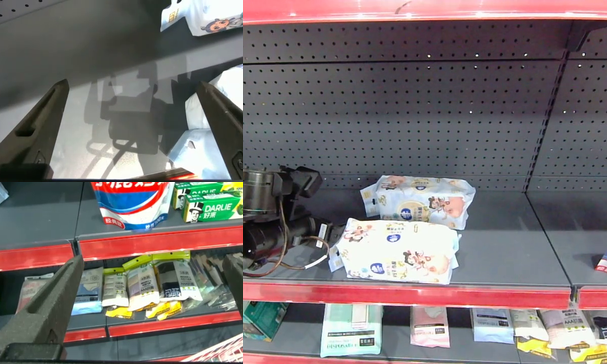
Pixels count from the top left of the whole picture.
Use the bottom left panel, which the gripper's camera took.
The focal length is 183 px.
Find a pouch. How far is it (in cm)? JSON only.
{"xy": [131, 196], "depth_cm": 28.2}
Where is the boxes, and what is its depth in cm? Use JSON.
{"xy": [221, 201], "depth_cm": 33.2}
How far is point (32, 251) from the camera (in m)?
0.32
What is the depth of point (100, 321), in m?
0.67
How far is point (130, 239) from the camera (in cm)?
32.4
